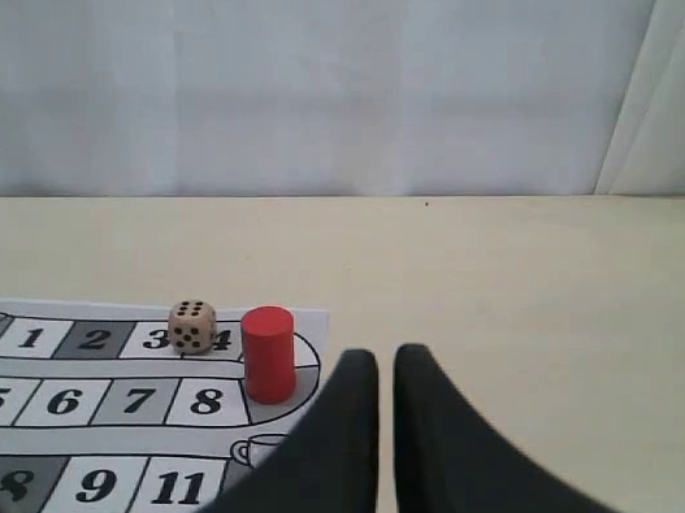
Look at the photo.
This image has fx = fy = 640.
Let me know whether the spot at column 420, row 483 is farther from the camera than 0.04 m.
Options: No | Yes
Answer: Yes
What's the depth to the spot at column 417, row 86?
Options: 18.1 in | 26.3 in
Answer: 26.3 in
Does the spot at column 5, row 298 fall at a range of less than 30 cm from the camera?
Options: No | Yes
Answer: No
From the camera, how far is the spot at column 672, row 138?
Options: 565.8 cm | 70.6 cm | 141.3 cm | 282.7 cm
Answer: 70.6 cm
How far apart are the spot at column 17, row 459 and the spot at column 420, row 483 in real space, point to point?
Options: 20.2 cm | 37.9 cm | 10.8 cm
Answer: 37.9 cm
